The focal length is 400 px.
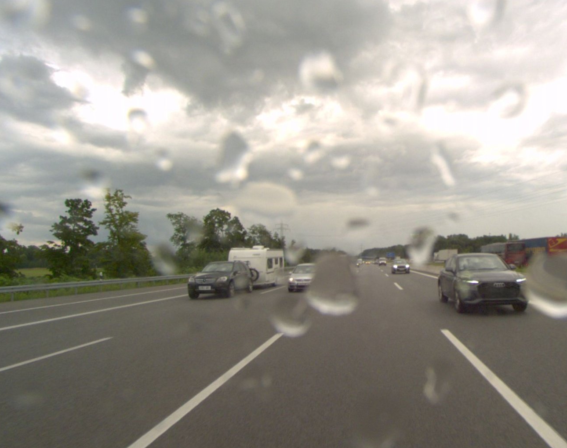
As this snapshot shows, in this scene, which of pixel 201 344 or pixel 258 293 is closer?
pixel 201 344

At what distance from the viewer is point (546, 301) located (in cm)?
1196

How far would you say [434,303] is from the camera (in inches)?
523

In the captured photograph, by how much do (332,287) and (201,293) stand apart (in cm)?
838

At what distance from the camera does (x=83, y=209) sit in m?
40.3

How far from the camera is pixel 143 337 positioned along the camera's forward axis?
1006 cm

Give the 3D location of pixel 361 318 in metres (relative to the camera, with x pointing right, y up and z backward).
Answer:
(2.23, -2.65, -10.80)

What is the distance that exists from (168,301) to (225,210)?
5960cm

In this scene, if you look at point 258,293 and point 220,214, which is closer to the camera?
point 258,293

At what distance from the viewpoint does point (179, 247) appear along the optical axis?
72517 mm

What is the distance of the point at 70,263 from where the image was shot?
142 feet

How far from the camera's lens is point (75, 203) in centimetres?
4017

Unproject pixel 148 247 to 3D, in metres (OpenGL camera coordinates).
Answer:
(-14.30, -2.97, -49.53)

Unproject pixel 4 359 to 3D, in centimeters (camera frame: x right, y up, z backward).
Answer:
(-513, -264, -881)

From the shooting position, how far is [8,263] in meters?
41.3

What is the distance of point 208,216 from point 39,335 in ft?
224

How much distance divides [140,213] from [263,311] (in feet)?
120

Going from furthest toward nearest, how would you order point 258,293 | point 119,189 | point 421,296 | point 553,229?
point 119,189, point 553,229, point 258,293, point 421,296

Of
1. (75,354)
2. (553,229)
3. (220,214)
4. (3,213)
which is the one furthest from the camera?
(220,214)

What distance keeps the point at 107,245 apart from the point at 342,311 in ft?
124

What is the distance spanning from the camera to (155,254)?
161 feet

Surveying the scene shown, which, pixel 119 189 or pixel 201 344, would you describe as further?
pixel 119 189

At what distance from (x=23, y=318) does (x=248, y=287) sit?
902cm
